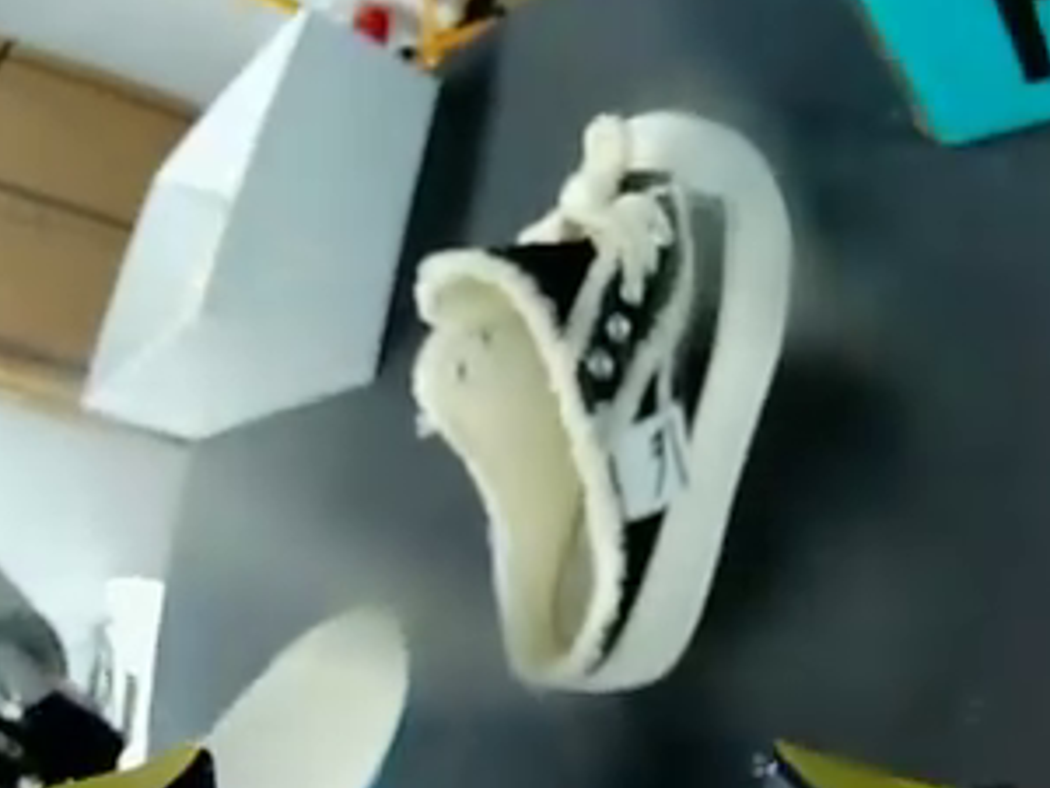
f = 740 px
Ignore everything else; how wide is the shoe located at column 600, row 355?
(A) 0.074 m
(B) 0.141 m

B

